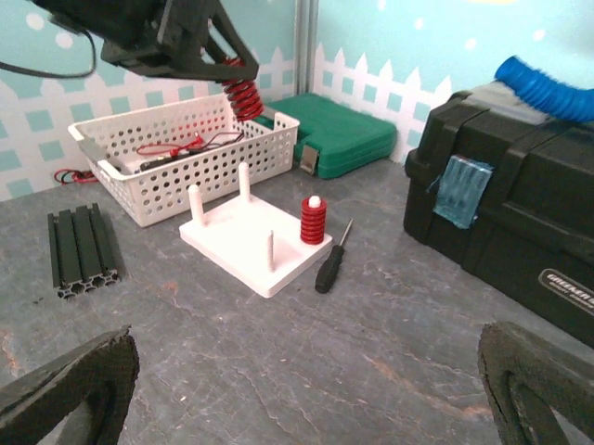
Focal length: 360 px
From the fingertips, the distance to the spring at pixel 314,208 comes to 0.32 meters.
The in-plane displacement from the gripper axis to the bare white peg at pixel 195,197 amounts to 0.12 meters left and 0.10 meters down.
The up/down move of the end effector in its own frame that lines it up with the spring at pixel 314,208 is 0.10 meters down.
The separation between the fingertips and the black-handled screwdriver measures 0.31 meters.
